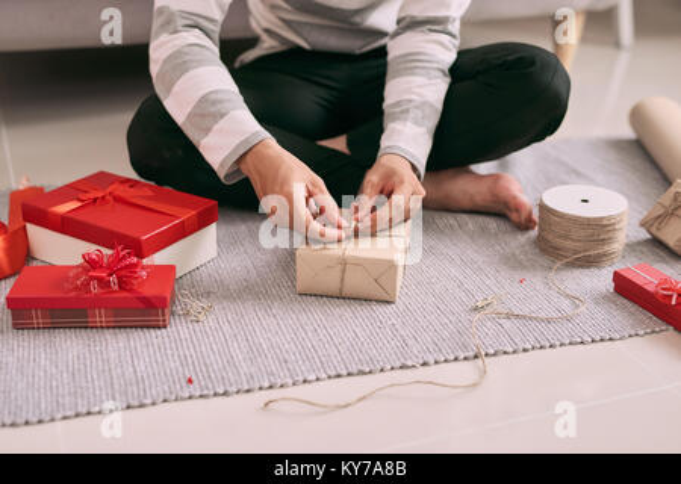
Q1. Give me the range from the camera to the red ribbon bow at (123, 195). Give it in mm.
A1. 1745 mm.

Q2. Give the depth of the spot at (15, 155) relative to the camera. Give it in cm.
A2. The depth is 225.4 cm.

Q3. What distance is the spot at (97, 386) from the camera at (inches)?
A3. Roughly 58.0 in from the viewpoint.

